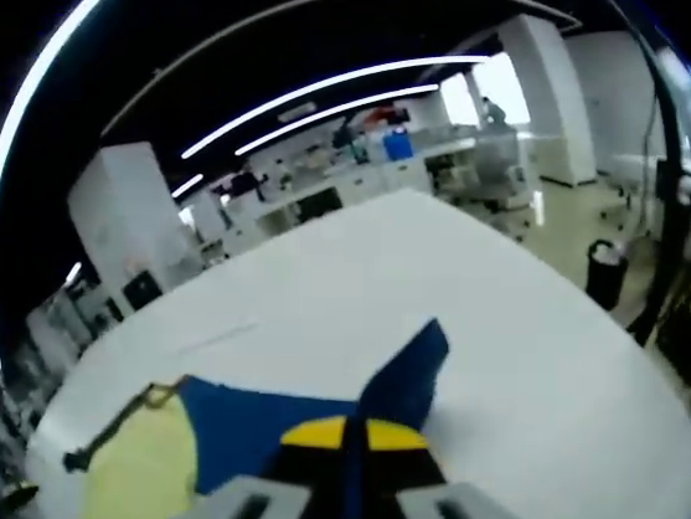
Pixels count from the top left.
The estimated depth of the blue sleeve at <302, 414> from the camera is twenty-two centimetres.
The real-world distance between point <159, 246> and the blue sleeve at <302, 414> is approximately three hundred fourteen centimetres.
Measured from the camera, the closer of point <351, 102> and point <562, 215> is point <562, 215>.
